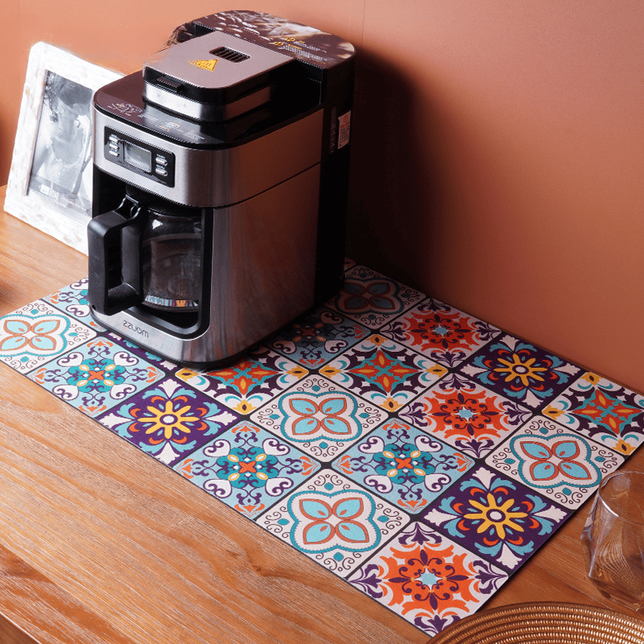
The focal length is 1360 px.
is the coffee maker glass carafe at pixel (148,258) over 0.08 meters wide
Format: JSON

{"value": true}

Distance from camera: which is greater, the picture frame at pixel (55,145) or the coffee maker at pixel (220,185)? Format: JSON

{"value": "picture frame"}

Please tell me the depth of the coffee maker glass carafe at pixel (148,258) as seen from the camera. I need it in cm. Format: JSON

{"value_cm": 169.8}

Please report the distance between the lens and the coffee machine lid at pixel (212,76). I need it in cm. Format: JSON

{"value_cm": 159.4}

